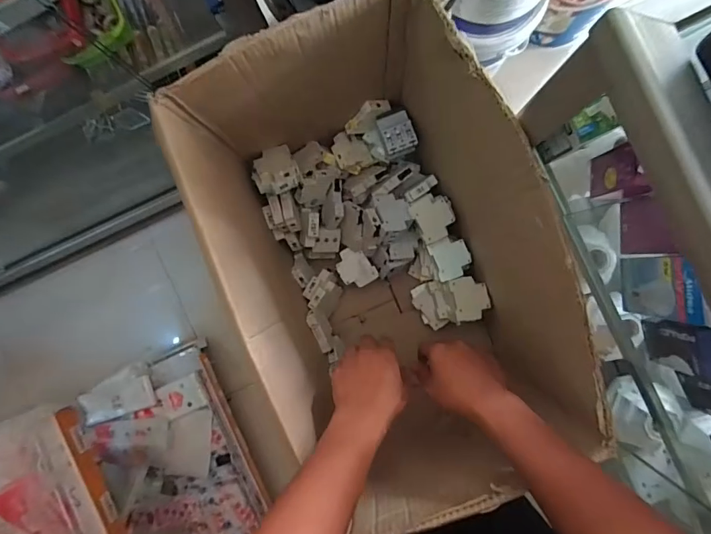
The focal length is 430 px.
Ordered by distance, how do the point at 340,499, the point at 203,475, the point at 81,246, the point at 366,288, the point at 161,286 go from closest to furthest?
the point at 340,499, the point at 366,288, the point at 203,475, the point at 81,246, the point at 161,286

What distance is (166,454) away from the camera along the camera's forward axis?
119.6 cm

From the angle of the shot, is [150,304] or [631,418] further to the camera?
[150,304]

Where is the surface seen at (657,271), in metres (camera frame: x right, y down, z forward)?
(0.304, 0.004, 0.431)

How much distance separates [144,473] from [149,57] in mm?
1116

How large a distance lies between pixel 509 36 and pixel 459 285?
0.655 meters

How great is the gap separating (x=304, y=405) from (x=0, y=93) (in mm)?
721

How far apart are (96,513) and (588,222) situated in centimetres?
101.9

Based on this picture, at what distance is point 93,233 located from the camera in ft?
4.456

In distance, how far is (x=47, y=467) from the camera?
0.743m

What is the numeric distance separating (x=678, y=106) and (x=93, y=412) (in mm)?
1429

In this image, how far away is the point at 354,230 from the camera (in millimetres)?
809

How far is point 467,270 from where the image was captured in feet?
2.566

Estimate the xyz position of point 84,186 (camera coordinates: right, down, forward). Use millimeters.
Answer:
(-697, -207, 1101)

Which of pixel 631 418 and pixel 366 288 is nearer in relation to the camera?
pixel 631 418

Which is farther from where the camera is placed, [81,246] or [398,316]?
[81,246]

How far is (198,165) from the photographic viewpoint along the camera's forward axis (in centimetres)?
51.3

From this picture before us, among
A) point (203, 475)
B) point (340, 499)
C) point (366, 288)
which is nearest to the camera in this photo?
point (340, 499)

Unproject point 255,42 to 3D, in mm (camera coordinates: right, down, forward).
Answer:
(-108, -242, 463)

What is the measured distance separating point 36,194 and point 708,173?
4.219 feet

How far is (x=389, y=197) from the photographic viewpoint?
80.1cm

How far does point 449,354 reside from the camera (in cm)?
52.7

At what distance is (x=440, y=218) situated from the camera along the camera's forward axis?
2.516ft
